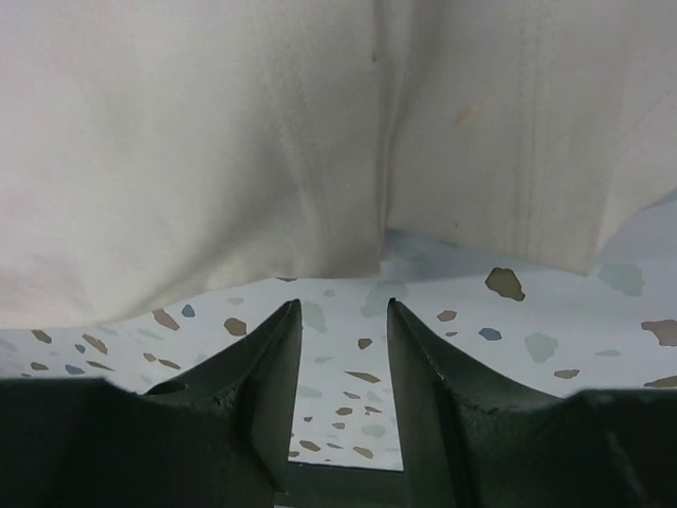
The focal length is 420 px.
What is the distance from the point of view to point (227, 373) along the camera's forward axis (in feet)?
0.274

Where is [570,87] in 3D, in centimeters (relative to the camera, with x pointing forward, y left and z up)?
(9.7, -5.3, 4.1)

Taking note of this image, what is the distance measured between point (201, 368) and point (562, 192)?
10.5 centimetres

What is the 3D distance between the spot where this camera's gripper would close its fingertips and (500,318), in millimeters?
62

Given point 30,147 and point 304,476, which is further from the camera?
point 304,476

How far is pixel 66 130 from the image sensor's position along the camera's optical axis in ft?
0.423

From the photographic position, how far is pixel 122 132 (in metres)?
0.125

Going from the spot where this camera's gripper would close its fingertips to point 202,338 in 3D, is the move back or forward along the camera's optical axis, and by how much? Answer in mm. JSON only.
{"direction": "forward", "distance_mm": 68}

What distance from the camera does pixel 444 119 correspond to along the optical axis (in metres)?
0.109

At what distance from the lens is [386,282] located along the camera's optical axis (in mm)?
159

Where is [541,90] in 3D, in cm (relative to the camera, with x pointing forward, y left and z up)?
(9.9, -4.7, 4.1)

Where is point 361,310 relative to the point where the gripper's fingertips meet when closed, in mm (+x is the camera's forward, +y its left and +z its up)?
(25, -7, -3)

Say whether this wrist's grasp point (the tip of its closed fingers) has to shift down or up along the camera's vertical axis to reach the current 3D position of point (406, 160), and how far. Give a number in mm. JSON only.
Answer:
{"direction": "up", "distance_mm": 47}

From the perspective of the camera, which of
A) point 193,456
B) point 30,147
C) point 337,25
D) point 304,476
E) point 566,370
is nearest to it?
point 193,456

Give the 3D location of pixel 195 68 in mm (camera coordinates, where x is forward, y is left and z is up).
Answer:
(106, 39, 49)

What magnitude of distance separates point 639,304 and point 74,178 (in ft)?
0.657

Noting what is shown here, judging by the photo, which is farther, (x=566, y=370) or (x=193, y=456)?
(x=566, y=370)

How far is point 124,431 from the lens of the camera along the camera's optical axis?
38 mm

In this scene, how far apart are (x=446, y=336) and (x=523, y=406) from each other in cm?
13.9

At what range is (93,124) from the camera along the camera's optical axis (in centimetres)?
12.5

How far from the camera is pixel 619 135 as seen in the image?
0.339 ft

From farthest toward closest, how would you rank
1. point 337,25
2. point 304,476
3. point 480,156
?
point 304,476 → point 480,156 → point 337,25

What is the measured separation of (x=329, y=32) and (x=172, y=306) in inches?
6.05

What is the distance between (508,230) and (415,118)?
0.156ft

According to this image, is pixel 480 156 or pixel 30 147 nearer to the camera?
pixel 480 156

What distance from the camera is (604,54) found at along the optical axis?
91mm

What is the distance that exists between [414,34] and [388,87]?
1.3 cm
